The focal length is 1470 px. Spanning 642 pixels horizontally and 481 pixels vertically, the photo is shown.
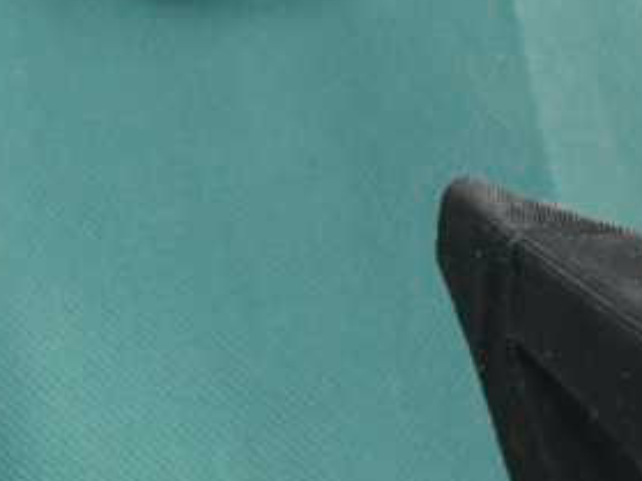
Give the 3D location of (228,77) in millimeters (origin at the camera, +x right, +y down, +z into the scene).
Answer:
(-16, -29, 256)

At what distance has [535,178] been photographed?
0.254 metres

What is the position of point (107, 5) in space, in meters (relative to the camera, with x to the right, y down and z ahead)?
(-0.038, -0.042, 0.258)

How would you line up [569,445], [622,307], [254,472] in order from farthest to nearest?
[254,472]
[569,445]
[622,307]

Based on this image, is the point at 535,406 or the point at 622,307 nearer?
the point at 622,307

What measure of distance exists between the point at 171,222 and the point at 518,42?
68 millimetres

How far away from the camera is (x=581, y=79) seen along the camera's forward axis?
258 millimetres

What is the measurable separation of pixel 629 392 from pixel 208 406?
0.460 ft

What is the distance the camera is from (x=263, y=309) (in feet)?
0.813

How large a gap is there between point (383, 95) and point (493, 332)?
0.373 ft

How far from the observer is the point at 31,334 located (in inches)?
9.66

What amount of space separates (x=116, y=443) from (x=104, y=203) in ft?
0.134

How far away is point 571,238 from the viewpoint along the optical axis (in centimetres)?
13.6

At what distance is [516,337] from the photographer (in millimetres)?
141

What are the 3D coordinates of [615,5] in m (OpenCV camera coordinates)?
(0.051, -0.041, 0.261)

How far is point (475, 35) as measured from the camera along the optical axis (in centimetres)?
25.9

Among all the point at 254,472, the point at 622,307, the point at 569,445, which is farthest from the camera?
the point at 254,472

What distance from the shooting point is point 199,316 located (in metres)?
0.247

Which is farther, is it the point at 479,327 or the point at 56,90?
the point at 56,90

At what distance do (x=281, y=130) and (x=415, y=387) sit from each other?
4.9 centimetres

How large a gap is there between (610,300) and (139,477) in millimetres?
138

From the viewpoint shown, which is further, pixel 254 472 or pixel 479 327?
pixel 254 472

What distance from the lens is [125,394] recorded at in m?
0.244
